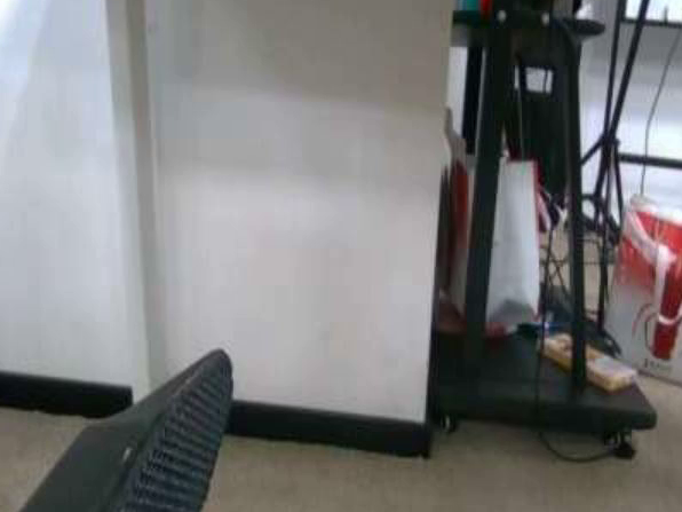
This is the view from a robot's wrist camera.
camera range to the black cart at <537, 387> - 98 cm
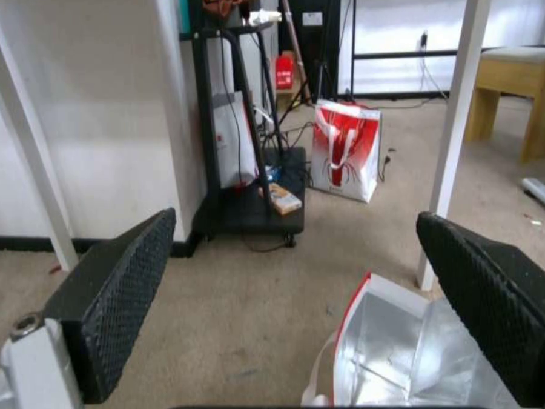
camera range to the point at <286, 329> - 81 cm
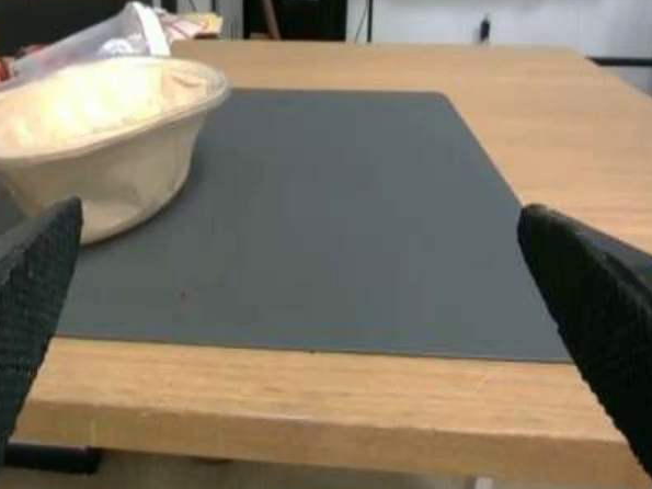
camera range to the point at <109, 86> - 41 cm
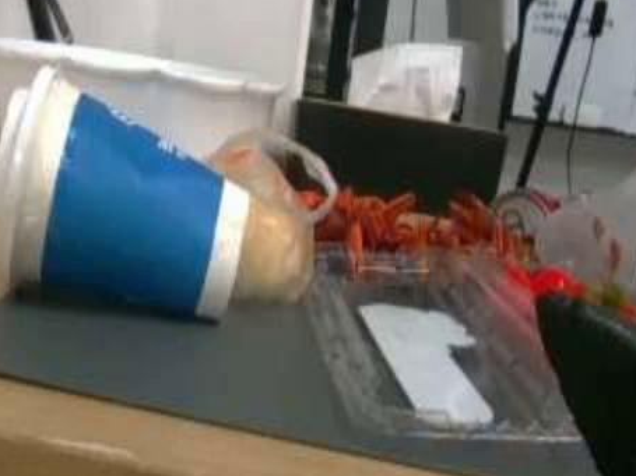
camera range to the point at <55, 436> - 23 cm
